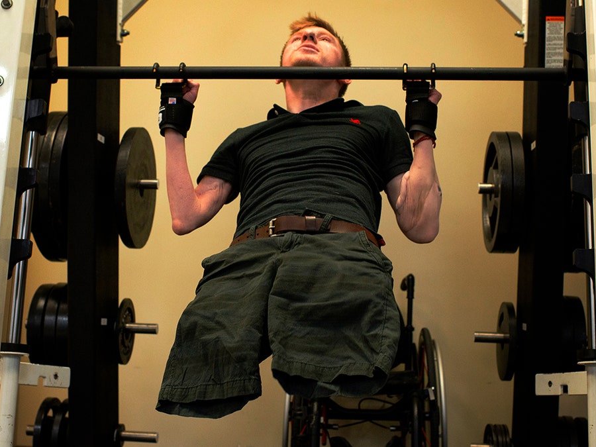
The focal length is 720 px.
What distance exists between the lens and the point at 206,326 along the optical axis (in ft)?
5.40

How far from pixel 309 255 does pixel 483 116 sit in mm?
2204

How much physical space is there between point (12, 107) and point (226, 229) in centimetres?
209

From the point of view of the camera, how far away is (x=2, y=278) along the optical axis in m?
1.54

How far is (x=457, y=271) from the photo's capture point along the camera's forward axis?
11.7ft

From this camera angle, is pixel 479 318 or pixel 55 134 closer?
pixel 55 134

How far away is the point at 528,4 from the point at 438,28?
4.11 ft

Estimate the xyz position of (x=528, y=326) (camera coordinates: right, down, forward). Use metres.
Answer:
(0.76, 0.34, 2.37)

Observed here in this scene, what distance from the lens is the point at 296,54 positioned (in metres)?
2.28

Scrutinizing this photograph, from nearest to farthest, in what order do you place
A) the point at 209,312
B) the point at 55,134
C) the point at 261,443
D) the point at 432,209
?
1. the point at 209,312
2. the point at 432,209
3. the point at 55,134
4. the point at 261,443

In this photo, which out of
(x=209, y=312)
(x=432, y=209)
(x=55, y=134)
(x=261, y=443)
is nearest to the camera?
(x=209, y=312)

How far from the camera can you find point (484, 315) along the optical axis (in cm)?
355

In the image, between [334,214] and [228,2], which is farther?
[228,2]

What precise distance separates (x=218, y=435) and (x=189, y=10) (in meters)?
2.19

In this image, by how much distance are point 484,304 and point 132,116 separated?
204 cm

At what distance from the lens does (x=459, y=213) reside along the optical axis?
359 cm

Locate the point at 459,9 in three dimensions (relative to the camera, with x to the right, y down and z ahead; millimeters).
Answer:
(831, -1098, 3684)

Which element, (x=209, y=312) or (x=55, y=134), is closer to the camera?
(x=209, y=312)

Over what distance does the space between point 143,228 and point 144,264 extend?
1.04m

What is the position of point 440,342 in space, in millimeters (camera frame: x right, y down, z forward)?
(703, 586, 3550)

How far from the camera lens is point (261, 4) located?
376 centimetres

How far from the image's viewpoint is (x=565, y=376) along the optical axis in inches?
64.4

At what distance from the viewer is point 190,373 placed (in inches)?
62.7
